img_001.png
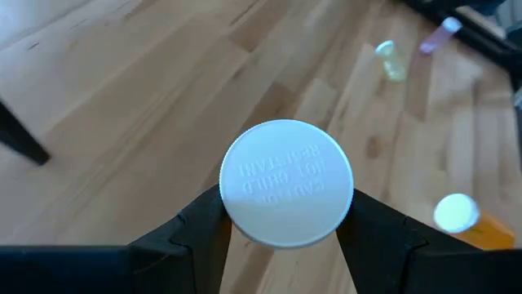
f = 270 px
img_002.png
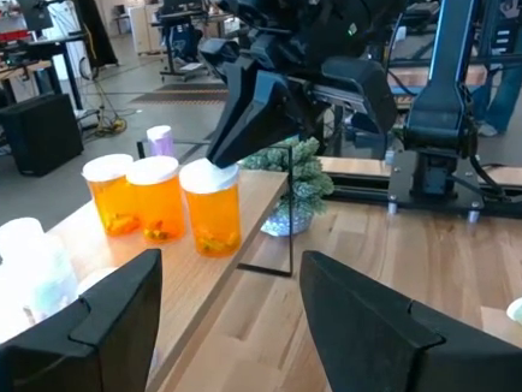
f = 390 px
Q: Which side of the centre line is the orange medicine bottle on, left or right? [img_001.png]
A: right
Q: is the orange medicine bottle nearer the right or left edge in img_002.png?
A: left
